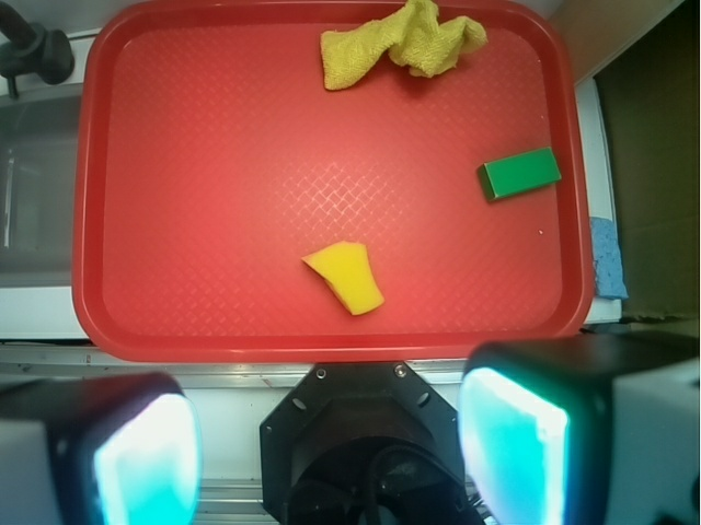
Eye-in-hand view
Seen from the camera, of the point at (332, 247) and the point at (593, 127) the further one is the point at (593, 127).
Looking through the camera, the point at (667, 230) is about 10.0 inches away.
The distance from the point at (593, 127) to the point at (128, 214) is 16.1 inches.
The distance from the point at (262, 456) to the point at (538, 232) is 11.0 inches.
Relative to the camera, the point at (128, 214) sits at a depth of 11.2 inches.
